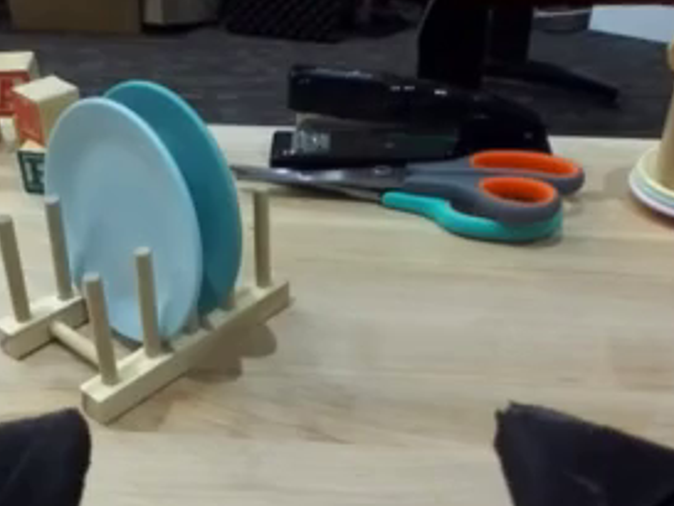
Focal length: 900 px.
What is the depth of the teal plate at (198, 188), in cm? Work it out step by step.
Actual span ≈ 10.0 cm
Opposite edges: (147, 83), (234, 293)
Apparent span = √((234 − 147)² + (293 − 83)²) = 227 px
Depth = focal length × actual span ÷ apparent span = 900 × 10.0 ÷ 227 = 39.6 cm
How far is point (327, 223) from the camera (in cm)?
54.3
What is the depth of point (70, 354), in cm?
44.8
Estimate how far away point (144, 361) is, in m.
0.42
